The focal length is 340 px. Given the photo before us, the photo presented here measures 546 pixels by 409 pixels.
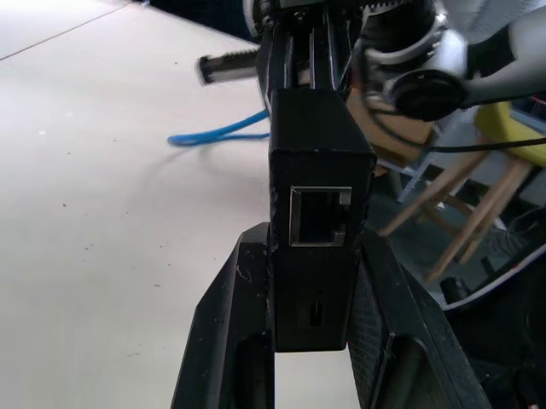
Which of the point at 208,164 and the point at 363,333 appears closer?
the point at 363,333

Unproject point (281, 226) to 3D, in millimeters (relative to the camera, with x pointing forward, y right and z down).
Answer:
(72, 2, 4)

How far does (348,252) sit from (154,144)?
283 mm

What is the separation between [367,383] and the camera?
69mm

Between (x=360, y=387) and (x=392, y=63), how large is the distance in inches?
10.28

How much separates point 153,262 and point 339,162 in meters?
0.185

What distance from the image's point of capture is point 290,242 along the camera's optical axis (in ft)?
0.240

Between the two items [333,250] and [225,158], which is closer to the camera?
[333,250]

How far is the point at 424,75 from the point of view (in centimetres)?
27.2

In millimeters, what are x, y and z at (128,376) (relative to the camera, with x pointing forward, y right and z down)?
(168, -73, 86)

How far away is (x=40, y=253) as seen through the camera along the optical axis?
0.199 metres

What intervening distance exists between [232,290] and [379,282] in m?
0.030

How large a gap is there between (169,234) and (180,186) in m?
0.058

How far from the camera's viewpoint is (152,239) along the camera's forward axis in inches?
9.23

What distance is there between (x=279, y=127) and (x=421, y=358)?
53 millimetres

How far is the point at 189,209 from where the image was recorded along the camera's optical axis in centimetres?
26.8

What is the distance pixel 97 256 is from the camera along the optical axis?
211mm

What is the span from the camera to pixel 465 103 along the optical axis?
28.9 cm

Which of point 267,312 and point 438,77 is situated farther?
point 438,77

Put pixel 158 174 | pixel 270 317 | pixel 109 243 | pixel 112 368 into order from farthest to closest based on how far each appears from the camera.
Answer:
pixel 158 174 → pixel 109 243 → pixel 112 368 → pixel 270 317

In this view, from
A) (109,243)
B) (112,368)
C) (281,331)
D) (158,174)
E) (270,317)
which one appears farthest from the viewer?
(158,174)

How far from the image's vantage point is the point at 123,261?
21.4 cm

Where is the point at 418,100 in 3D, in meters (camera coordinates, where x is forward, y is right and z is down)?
(0.286, 0.124, -0.091)
